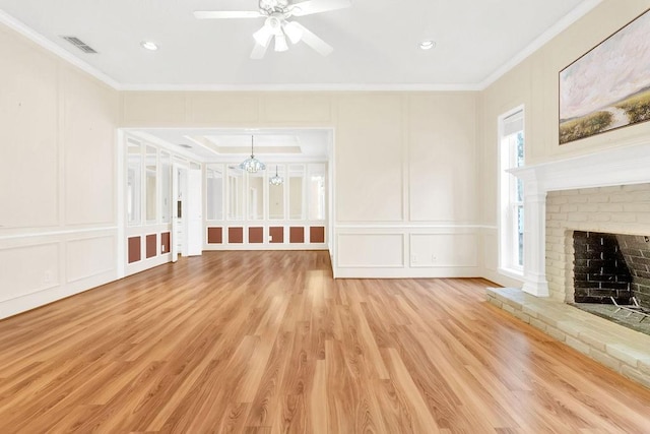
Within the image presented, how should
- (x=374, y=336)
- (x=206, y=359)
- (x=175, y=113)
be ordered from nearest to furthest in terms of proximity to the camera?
(x=206, y=359)
(x=374, y=336)
(x=175, y=113)

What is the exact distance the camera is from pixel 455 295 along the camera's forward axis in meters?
4.09

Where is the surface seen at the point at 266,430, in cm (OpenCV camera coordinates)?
(-29, 106, 157)

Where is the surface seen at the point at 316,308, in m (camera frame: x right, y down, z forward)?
(-0.10, 1.04, 3.58)

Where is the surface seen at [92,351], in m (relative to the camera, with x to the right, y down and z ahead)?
(-1.83, 1.06, 2.48)

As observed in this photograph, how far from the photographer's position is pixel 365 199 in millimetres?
5102

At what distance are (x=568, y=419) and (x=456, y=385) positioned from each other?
552 mm

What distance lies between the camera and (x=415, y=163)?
16.7ft

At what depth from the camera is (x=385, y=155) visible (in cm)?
508

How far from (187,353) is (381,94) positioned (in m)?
4.44

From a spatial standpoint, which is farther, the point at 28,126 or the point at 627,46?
the point at 28,126

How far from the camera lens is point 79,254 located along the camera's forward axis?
14.0ft

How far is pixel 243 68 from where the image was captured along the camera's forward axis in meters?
4.40

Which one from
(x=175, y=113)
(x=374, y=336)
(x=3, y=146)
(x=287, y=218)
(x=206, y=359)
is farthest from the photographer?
(x=287, y=218)

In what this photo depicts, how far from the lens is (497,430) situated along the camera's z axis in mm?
1560

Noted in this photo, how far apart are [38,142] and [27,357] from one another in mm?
2552

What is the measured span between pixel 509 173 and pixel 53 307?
576 cm

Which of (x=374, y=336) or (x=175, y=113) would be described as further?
(x=175, y=113)

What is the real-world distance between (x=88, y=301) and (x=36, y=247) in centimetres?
84

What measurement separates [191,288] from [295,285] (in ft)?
4.92

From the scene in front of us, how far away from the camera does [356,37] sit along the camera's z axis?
3.65 metres

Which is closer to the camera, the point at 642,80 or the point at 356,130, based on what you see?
the point at 642,80

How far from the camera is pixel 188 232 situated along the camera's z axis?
8.05 meters
